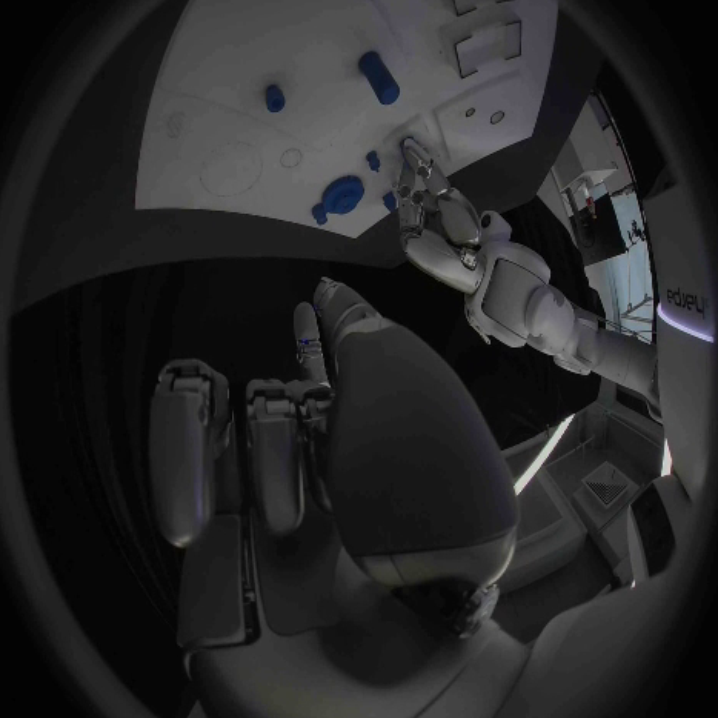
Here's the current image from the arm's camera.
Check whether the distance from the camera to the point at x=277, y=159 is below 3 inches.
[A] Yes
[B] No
[B] No
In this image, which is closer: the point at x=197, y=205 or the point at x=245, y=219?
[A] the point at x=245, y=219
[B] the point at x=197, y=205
[B] the point at x=197, y=205
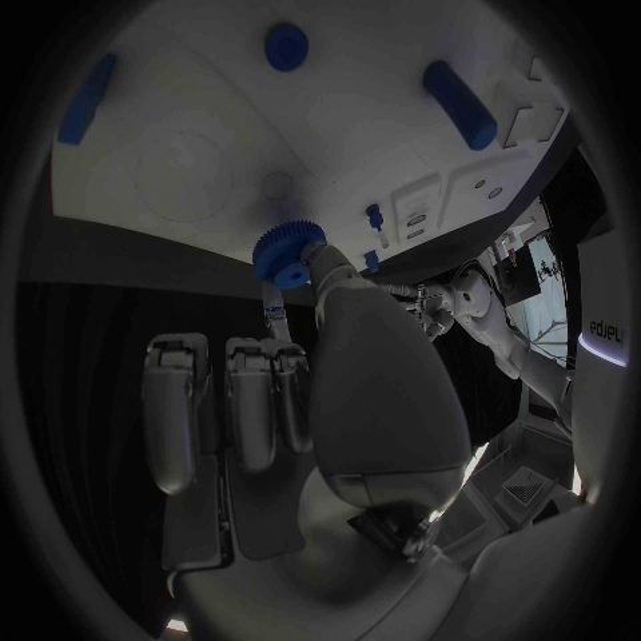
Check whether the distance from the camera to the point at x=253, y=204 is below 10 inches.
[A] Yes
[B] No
[A] Yes
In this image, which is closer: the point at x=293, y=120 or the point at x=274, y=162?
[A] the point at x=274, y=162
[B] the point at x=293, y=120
[B] the point at x=293, y=120
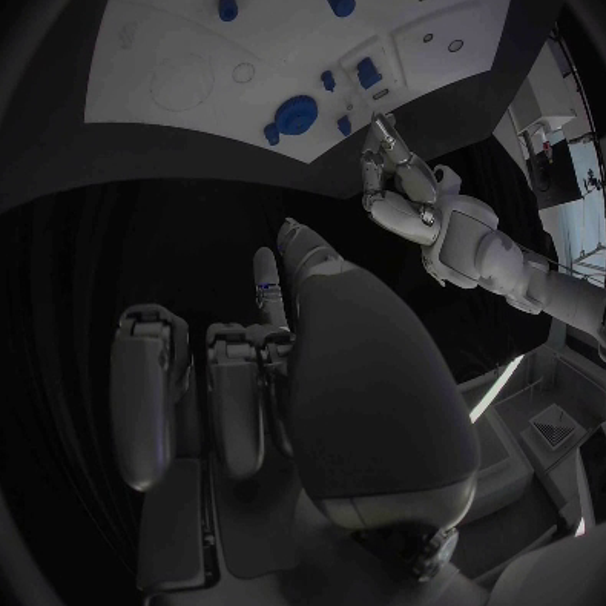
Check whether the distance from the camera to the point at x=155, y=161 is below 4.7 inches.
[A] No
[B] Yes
[A] No
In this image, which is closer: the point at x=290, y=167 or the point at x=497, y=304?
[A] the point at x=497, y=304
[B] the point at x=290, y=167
[B] the point at x=290, y=167
